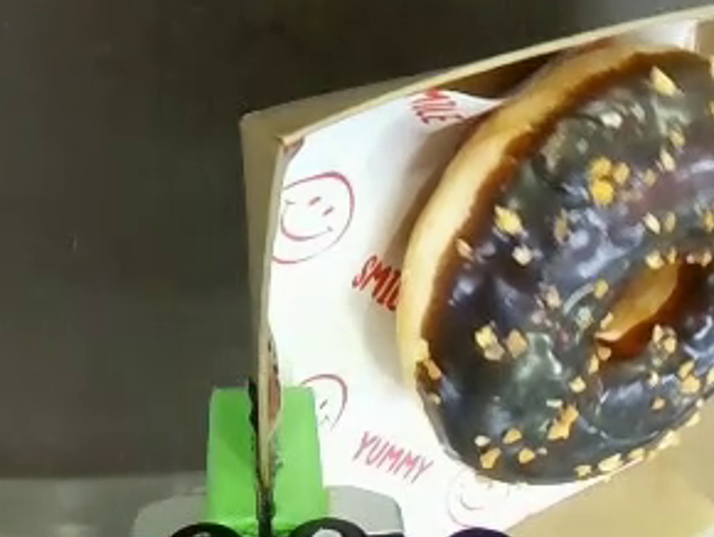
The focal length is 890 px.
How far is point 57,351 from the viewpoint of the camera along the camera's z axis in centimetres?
24.1

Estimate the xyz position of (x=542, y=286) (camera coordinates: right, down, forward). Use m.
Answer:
(0.031, 0.003, 0.146)

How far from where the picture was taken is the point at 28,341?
0.238 metres

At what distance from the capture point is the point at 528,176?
144 mm

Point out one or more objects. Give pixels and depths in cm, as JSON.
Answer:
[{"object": "donut", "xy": [606, 289], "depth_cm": 15.2}]

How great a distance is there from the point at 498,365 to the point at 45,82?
0.128m

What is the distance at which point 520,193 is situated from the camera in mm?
144

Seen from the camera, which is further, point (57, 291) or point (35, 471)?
point (35, 471)

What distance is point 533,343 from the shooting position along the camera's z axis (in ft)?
0.494

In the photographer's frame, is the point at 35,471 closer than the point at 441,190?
No

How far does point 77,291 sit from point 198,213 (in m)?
0.040

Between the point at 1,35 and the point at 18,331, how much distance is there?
0.276 ft

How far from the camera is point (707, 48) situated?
0.178 metres

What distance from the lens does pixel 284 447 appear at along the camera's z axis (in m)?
0.124

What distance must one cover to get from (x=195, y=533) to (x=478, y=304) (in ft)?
0.212

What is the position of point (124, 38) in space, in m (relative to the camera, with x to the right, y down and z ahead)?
(-0.055, -0.054, 0.201)

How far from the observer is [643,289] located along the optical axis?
163 mm

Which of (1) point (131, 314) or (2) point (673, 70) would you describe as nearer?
(2) point (673, 70)
